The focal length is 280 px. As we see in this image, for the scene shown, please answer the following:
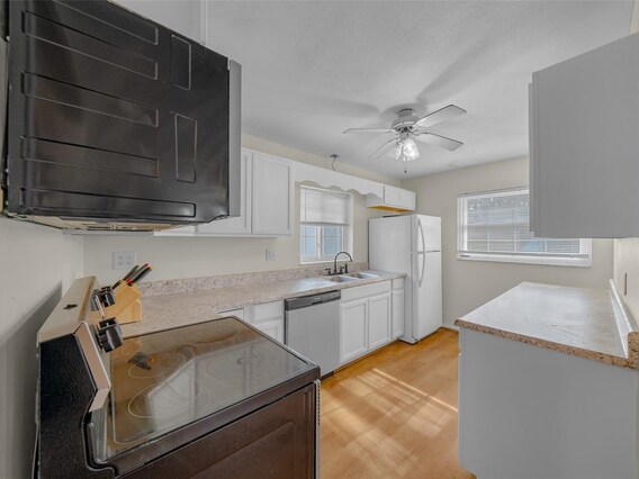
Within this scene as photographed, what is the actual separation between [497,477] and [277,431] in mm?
1412

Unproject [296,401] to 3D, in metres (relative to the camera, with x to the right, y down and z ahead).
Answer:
(-0.07, 0.47, 0.81)

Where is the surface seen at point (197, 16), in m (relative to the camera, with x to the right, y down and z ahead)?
(-0.52, -0.96, 1.19)

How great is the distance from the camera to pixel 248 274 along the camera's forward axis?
278cm

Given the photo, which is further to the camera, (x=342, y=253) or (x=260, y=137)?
(x=342, y=253)

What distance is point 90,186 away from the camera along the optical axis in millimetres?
513

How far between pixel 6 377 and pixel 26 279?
239 mm

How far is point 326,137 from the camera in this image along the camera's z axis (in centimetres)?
281

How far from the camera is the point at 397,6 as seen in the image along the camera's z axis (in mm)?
1250

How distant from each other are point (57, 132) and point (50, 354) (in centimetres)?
37

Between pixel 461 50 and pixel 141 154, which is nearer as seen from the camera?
pixel 141 154

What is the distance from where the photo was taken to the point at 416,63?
1628mm

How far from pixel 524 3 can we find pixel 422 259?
2711 millimetres

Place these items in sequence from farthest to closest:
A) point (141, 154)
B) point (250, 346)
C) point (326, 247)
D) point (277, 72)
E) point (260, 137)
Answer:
point (326, 247), point (260, 137), point (277, 72), point (250, 346), point (141, 154)

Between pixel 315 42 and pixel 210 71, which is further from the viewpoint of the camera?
pixel 315 42

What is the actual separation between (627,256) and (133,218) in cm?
228

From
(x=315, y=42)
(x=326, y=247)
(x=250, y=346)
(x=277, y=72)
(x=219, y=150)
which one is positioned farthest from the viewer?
(x=326, y=247)

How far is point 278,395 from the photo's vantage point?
760mm

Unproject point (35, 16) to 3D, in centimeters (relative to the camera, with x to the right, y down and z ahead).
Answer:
(-46, -36, 45)

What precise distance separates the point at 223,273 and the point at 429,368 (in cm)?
232

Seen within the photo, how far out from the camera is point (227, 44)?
1.50 m

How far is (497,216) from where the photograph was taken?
3.69 meters

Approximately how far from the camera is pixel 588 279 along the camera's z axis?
298cm
